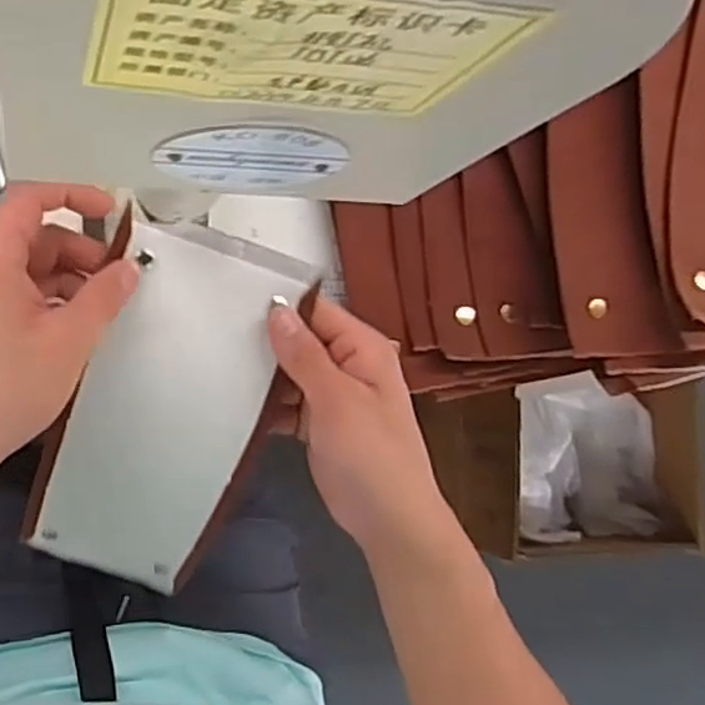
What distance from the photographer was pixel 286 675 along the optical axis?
571 mm

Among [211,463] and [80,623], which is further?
[80,623]

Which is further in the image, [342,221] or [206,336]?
[342,221]

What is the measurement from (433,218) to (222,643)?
311 mm

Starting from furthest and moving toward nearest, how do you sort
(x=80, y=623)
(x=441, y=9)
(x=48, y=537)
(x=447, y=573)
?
(x=80, y=623) → (x=48, y=537) → (x=447, y=573) → (x=441, y=9)

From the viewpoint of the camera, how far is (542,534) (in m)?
1.081

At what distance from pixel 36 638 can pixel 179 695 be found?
0.124 m

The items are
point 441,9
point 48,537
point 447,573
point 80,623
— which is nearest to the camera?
point 441,9

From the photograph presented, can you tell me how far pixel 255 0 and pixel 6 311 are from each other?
248mm

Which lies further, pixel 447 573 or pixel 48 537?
pixel 48 537

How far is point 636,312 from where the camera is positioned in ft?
1.553

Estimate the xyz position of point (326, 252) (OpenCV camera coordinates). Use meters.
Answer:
(-0.020, -0.060, 0.496)

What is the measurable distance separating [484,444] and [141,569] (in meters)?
0.615

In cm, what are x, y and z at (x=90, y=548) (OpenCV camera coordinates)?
(-16.6, 12.4, 48.2)

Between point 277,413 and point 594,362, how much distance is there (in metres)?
0.178

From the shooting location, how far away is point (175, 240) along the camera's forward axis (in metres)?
0.402

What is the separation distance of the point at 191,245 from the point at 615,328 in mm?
232

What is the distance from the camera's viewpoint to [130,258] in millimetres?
398

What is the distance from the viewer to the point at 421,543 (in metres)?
0.410

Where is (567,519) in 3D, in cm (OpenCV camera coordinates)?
(26.0, 21.7, 111.8)

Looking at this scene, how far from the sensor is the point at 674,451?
1.107 metres

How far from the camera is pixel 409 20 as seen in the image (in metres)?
0.147

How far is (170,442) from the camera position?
432 millimetres
